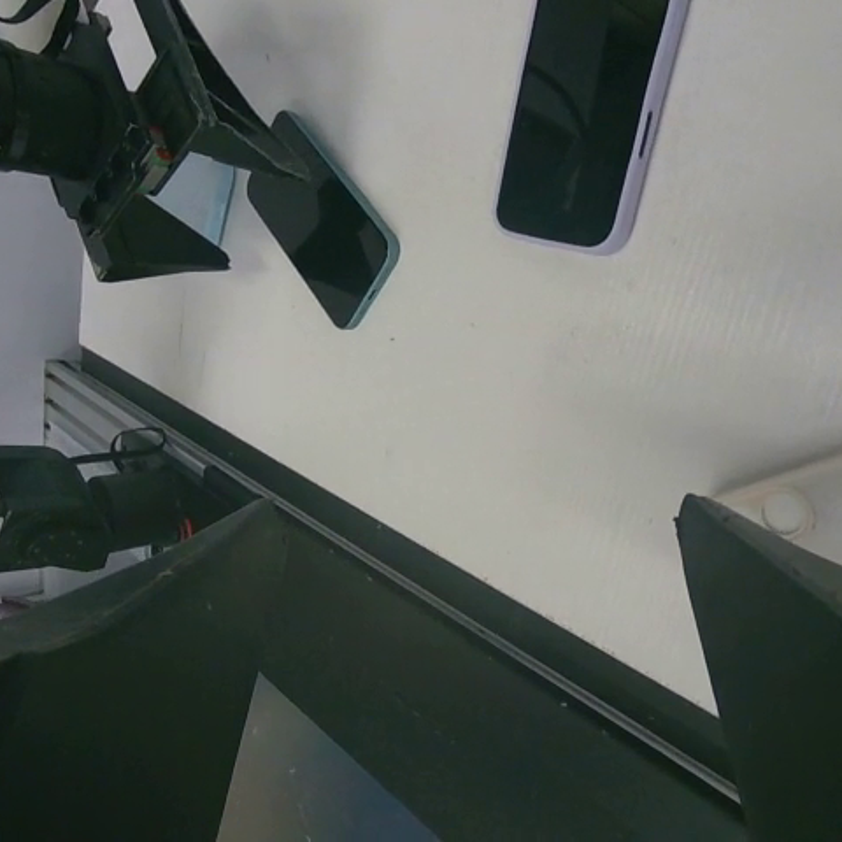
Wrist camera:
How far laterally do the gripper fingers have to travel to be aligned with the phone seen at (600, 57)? Around 5.0 centimetres right.
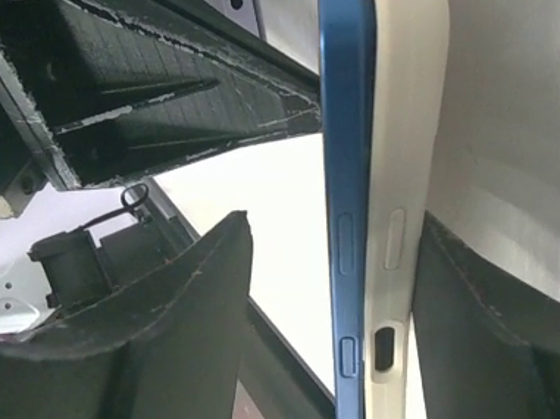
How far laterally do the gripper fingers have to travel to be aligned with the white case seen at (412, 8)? Around 1.5 centimetres right.
